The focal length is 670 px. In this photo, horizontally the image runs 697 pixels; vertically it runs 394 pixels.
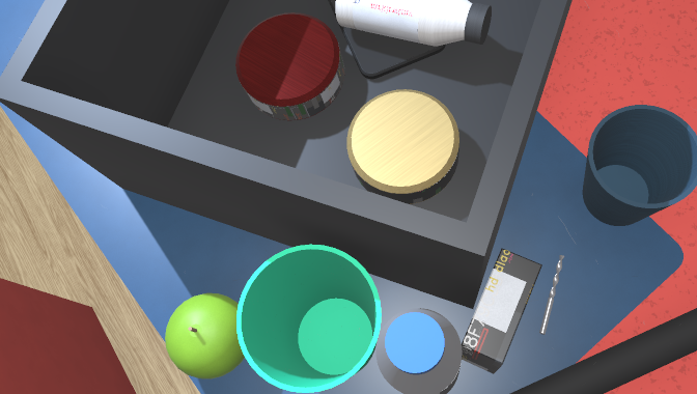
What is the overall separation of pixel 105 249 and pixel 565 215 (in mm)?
362

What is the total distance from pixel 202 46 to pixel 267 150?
4.52 inches

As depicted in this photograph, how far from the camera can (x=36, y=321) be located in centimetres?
119.1

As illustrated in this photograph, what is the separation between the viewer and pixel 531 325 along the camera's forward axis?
0.483m

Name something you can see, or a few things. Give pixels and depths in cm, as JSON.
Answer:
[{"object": "bottle", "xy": [419, 354], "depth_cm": 33.6}, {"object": "can", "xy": [290, 66], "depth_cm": 53.4}, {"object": "cup", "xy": [640, 164], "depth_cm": 49.2}]

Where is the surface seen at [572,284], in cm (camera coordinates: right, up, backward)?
(16.4, -6.4, -48.8)

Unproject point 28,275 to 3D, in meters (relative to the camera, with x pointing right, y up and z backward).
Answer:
(-0.696, -0.170, -1.506)

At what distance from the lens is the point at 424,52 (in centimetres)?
55.2

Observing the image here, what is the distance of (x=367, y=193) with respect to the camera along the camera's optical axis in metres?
0.352

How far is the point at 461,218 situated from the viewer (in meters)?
0.512

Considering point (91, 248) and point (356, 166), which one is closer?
point (356, 166)

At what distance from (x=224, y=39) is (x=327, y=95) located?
119 millimetres

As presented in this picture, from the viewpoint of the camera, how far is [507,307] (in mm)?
403

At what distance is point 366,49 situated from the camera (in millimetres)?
560

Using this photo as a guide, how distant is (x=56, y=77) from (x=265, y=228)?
169 mm

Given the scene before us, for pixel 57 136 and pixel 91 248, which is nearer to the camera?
pixel 57 136

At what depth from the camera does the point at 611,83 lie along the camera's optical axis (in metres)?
0.532
